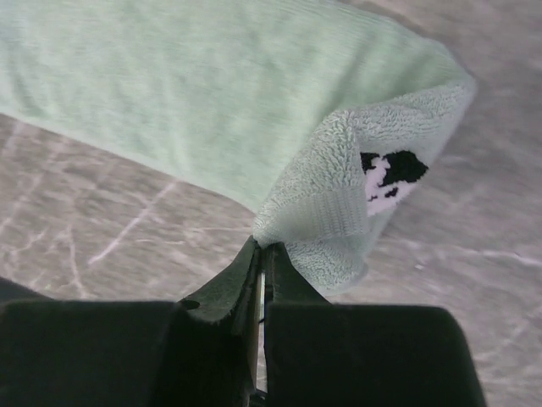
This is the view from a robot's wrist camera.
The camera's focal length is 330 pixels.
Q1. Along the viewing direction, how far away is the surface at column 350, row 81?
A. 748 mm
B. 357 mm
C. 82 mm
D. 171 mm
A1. D

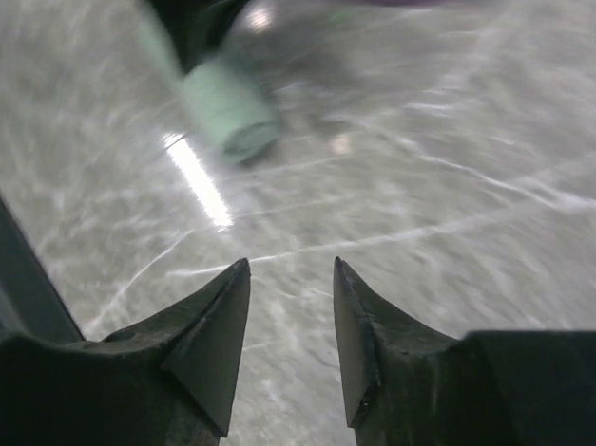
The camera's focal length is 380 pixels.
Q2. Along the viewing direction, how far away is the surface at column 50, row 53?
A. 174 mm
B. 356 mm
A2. B

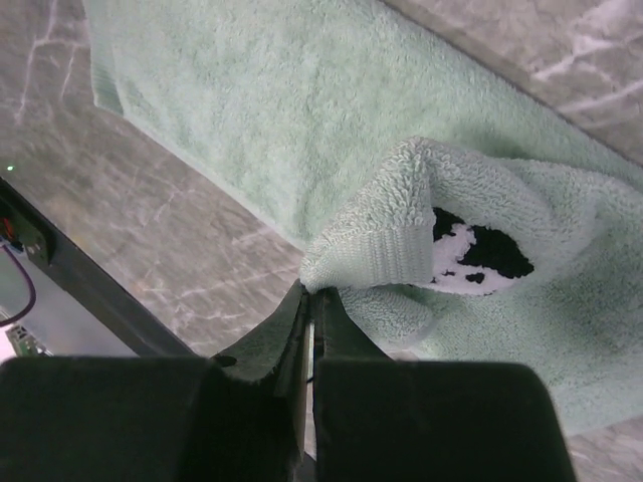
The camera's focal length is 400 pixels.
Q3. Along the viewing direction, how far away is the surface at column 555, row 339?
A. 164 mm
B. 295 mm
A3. A

